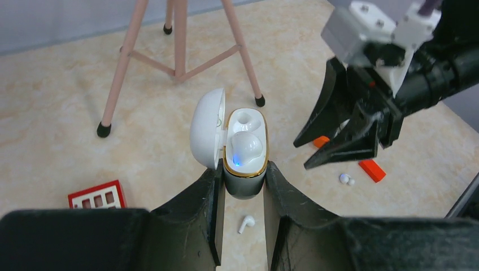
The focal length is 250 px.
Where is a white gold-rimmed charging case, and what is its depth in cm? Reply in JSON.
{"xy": [217, 135], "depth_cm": 11.7}
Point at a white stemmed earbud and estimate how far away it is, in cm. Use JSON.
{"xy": [248, 221], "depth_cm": 38.9}
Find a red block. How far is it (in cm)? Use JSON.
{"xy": [376, 173], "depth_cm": 48.2}
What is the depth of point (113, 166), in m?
0.389
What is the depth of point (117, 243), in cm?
3.2
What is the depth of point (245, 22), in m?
0.657
